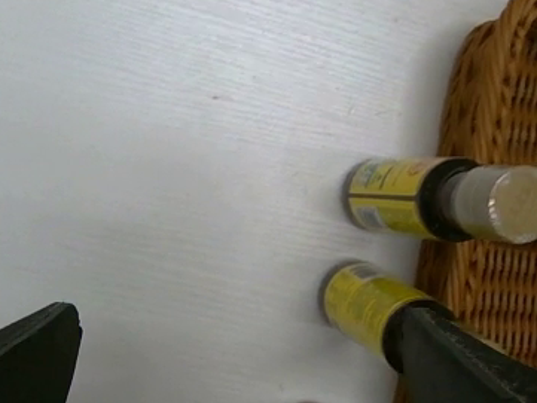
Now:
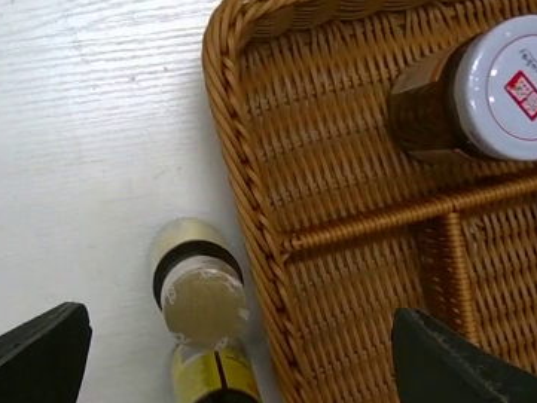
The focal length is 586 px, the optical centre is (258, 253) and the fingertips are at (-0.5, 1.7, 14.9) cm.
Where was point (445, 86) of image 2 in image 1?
out of view
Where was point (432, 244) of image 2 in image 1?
out of view
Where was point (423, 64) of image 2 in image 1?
out of view
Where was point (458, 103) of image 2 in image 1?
out of view
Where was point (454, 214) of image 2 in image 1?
out of view
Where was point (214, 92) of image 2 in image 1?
[501, 54]
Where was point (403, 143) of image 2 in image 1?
out of view
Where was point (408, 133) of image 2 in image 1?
out of view
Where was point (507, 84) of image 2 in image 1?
out of view
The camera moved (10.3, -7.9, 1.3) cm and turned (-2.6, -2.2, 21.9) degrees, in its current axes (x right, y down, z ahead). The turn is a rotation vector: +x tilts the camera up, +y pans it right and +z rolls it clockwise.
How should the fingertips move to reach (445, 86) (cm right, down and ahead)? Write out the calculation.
Match in image 1: out of view, so can't triangulate
Depth by eye ≈ 26.2 cm
Right of the camera = (x - centre x) × depth / focal length = (445 - 258) × 26.2 / 586 = 8.4 cm
Down from the camera = (y - centre y) × depth / focal length = (86 - 253) × 26.2 / 586 = -7.5 cm
From the fingertips = (right, down, depth) - fingertips = (8.4, -7.5, 26.2) - (-0.5, 1.7, 14.9) = (8.9, -9.2, 11.3) cm
Between the fingers? no
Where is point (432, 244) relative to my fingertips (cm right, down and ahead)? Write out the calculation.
Match in image 1: out of view, so can't triangulate
Depth by eye ≈ 32.3 cm
Right of the camera = (x - centre x) × depth / focal length = (432 - 258) × 32.3 / 586 = 9.6 cm
Down from the camera = (y - centre y) × depth / focal length = (244 - 253) × 32.3 / 586 = -0.5 cm
From the fingertips = (right, down, depth) - fingertips = (9.6, -0.5, 32.3) - (-0.5, 1.7, 14.9) = (10.1, -2.2, 17.4) cm
Between the fingers? no
